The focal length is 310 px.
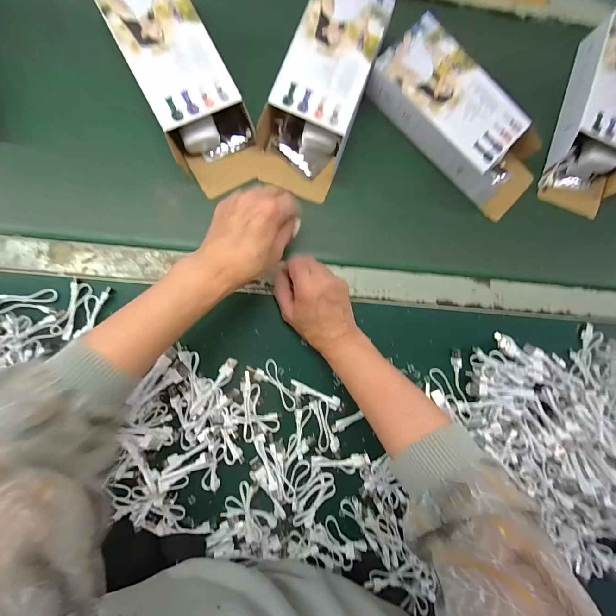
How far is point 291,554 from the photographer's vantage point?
0.35 meters

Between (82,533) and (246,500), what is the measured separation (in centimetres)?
17.6

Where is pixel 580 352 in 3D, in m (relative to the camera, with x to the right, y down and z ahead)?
(0.363, 0.061, 0.414)

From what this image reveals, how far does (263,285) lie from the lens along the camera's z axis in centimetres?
38.9

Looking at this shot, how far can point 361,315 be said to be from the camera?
398mm

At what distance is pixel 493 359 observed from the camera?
392 millimetres

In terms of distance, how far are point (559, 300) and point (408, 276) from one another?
215mm

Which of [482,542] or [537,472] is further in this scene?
[537,472]

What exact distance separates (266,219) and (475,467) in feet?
0.86

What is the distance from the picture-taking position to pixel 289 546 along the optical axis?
0.35m

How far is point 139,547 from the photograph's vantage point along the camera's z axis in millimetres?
698

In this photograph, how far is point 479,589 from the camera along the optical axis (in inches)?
7.40

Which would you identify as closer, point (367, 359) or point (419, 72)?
point (367, 359)

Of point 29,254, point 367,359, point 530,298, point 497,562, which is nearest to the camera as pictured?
point 497,562

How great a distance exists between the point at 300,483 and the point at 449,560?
19.1cm

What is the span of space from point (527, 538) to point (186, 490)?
12.95 inches

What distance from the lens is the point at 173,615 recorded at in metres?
0.21

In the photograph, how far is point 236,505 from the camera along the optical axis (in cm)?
35.3

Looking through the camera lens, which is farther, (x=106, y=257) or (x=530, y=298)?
(x=530, y=298)

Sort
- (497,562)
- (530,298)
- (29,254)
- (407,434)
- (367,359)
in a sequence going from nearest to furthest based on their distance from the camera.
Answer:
1. (497,562)
2. (407,434)
3. (367,359)
4. (29,254)
5. (530,298)

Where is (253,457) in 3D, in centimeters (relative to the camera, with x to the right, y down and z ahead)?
(-6.5, 17.5, 35.1)

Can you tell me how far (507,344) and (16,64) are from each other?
0.72 metres

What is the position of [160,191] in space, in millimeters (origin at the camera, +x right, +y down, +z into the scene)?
(-271, -210, 561)
